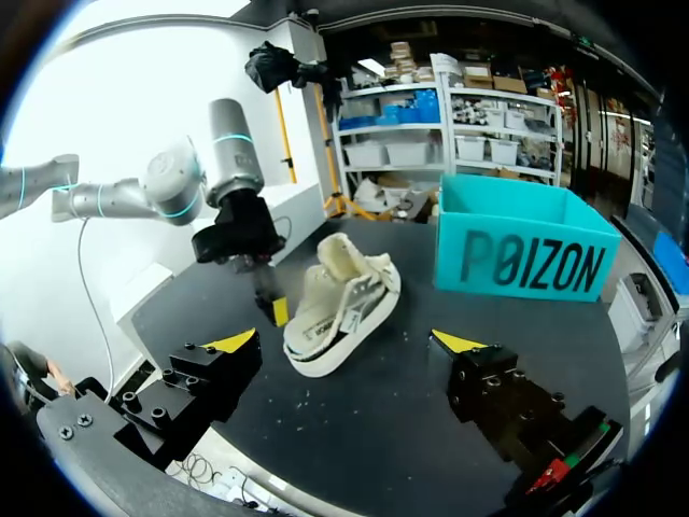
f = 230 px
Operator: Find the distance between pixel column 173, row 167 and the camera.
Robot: about 25.2 centimeters
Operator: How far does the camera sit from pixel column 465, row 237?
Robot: about 33.0 centimeters
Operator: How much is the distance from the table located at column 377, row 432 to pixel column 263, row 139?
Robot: about 227.6 centimeters
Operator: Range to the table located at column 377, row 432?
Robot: about 20.8 centimeters
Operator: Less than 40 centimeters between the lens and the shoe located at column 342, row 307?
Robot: yes
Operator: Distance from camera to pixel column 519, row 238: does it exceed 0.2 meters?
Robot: yes
